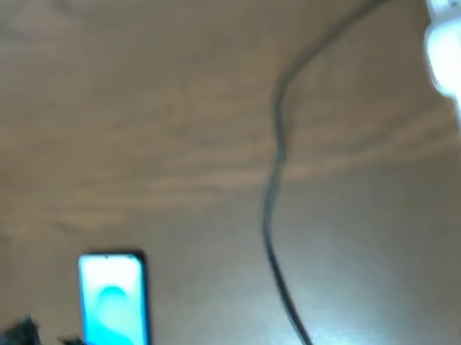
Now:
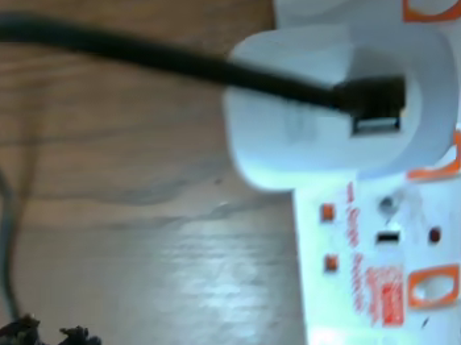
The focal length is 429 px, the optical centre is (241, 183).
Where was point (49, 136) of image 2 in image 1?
[300, 122]
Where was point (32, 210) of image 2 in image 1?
[288, 170]
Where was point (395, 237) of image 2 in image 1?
out of view
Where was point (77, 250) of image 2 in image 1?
[317, 191]
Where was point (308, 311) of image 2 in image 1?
out of view
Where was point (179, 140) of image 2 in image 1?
[381, 108]
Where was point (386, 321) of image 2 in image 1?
out of view
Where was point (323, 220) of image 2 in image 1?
out of view
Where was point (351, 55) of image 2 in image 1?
out of view
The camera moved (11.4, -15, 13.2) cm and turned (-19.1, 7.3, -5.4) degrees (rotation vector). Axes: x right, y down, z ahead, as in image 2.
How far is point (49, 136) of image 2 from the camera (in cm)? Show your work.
In image 1: (300, 122)
Lens distortion: small
With the camera's turn undone = (300, 122) rotated by (19.1, -7.3, 5.4) degrees = (261, -32)
Shift in x = 261 − 49 = 212 px
Pixels from centre = 261 − 241 = 20 px
Depth = (focal length × move right − pixels from centre × move ahead) ÷ shift = (429 × 11.4 − 20 × 13.2) ÷ 212 = (4890.6 − 264) ÷ 212 = 4626.6 ÷ 212 = 21.8 cm
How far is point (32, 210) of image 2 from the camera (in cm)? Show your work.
In image 1: (288, 170)
Lens distortion: small
With the camera's turn undone = (288, 170) rotated by (19.1, -7.3, 5.4) degrees = (242, 23)
Shift in x = 242 − 32 = 210 px
Pixels from centre = 242 − 241 = 1 px
Depth = (focal length × move right − pixels from centre × move ahead) ÷ shift = (429 × 11.4 − 1 × 13.2) ÷ 210 = (4890.6 − 13.2) ÷ 210 = 4877.4 ÷ 210 = 23.2 cm
